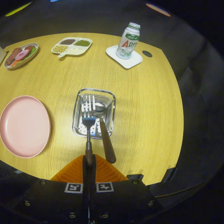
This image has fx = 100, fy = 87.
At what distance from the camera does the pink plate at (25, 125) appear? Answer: approx. 225 millimeters
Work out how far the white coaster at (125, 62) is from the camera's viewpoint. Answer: approx. 378 millimeters
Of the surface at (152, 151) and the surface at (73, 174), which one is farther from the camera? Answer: the surface at (152, 151)
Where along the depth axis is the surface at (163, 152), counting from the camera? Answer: approx. 308 millimeters
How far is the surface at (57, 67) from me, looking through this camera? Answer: approx. 312 millimeters
